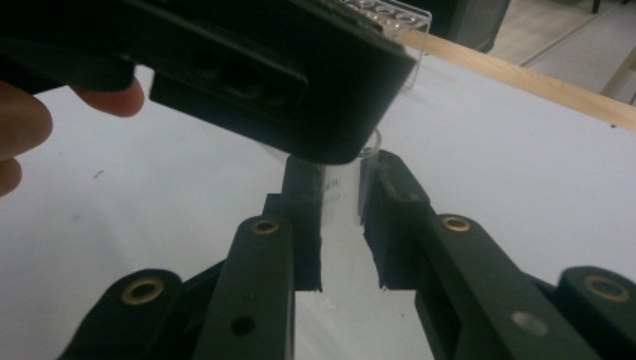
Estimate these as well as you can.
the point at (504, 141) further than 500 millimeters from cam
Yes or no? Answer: no
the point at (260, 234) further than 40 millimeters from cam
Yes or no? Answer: yes
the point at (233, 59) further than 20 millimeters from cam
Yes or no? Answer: yes
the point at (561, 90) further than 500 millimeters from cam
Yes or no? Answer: no
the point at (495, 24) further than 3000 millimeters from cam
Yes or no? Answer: no
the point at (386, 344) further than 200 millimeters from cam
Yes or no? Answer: no
